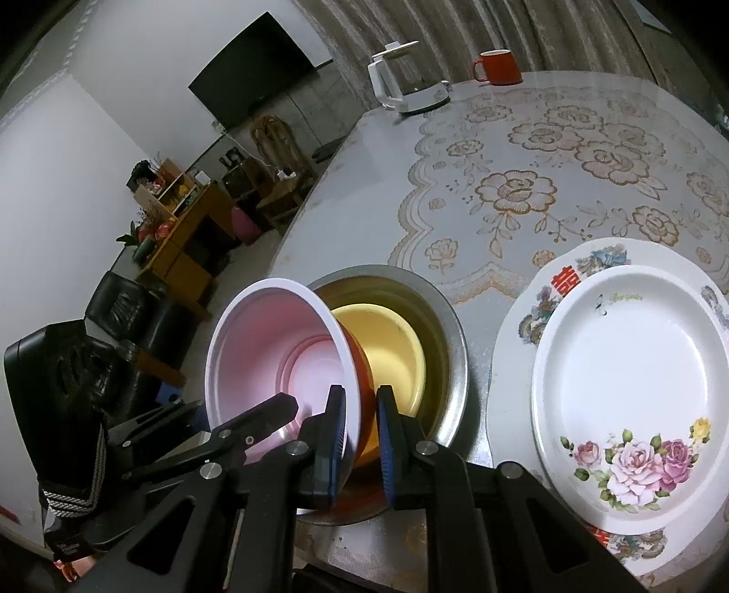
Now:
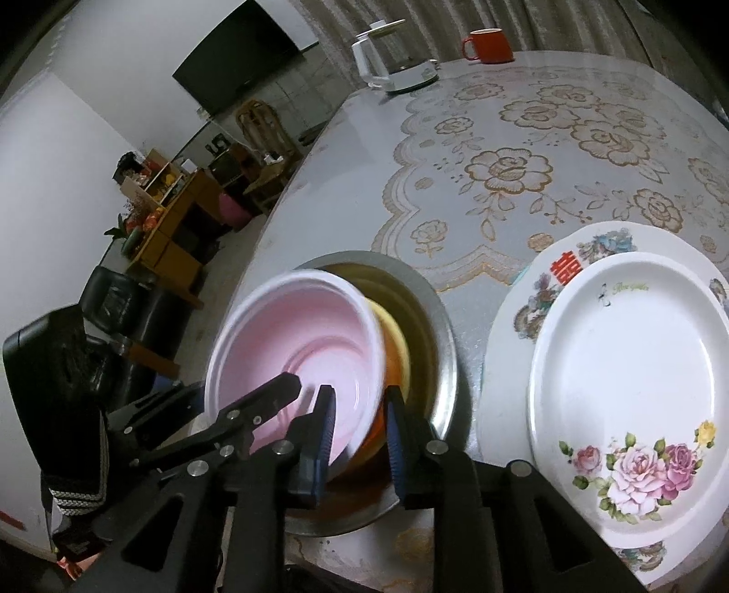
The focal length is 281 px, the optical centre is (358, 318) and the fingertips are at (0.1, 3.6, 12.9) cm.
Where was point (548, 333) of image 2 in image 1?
[548, 340]
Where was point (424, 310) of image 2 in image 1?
[439, 320]
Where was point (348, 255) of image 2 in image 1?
[367, 269]
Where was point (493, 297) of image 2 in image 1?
[499, 309]
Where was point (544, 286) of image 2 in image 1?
[546, 297]
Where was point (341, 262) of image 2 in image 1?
[360, 275]
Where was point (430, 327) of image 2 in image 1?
[443, 334]
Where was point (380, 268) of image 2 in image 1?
[398, 281]
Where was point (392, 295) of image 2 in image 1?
[410, 306]
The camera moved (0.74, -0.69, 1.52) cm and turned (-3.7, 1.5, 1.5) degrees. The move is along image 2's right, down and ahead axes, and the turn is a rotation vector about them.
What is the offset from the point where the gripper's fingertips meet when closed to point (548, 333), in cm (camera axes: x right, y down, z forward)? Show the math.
Match in image 1: (548, 340)
Lens distortion: significant, but it mostly cancels in the depth
Corrected for the turn = (548, 340) rotated by (3.7, -1.5, -1.5) degrees = (537, 317)
Disparity in y = 317 - 333 = -16 px
Pixels from centre = 317 - 318 = -1 px
Depth = (focal length × move down - pixels from centre × move ahead) / disparity = (281 × (-0.69) - (-1) × 1.52) / (-16) = (-193.89 - (-1.52)) / (-16) = -192.37 / (-16) = 12.0 cm
Right of the camera ≈ 9.7 cm
Down from the camera ≈ 0.8 cm
Offset = (right, down, depth) - fingertips = (9.7, 0.8, 12.0) - (0.1, 3.6, 12.9) = (9.6, -2.8, -0.9) cm
Would the fingertips close on that exact spot? no
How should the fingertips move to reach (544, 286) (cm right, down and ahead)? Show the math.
Match in image 1: (546, 297)
Lens distortion: too large to triangulate
Estimated depth ≈ 12.4 cm
Right of the camera ≈ 9.8 cm
Down from the camera ≈ -1.7 cm
Offset = (right, down, depth) - fingertips = (9.8, -1.7, 12.4) - (0.1, 3.6, 12.9) = (9.7, -5.3, -0.5) cm
Would the fingertips close on that exact spot? no
